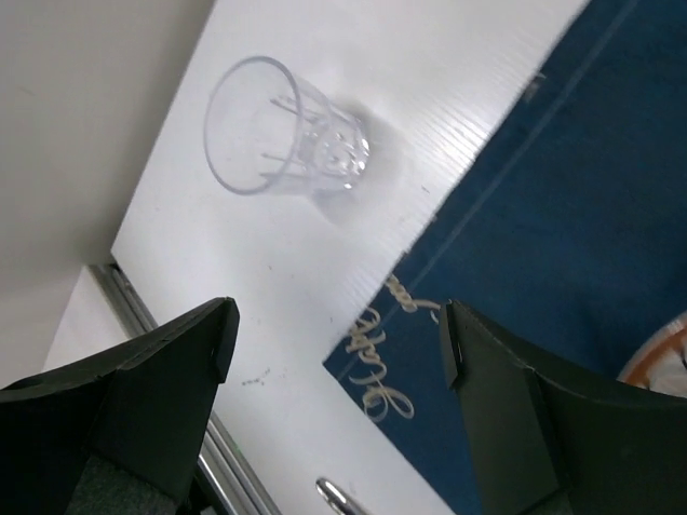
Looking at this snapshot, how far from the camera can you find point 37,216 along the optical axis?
45.8 cm

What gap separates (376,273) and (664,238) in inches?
6.83

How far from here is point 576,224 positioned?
23.4cm

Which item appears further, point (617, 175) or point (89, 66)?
point (89, 66)

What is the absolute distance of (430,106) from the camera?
28.3cm

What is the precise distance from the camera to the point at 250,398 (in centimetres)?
39.0

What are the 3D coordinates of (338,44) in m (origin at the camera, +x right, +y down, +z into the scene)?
(-0.004, -0.164, 0.324)

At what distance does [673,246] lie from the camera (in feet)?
0.688

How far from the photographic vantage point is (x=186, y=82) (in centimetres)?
43.0

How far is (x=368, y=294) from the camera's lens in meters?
0.315

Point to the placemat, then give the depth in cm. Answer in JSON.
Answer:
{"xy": [558, 214], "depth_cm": 23.9}

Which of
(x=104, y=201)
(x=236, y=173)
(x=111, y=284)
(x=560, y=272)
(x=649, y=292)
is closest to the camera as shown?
(x=649, y=292)

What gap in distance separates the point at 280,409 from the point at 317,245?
148mm

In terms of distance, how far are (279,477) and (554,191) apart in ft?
1.054

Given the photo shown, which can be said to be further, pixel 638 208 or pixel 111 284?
pixel 111 284

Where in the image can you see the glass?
(284, 132)

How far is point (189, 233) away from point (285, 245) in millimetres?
130

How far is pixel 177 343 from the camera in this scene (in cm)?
10.8

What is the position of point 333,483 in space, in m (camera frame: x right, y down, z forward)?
(-0.008, 0.181, 0.339)
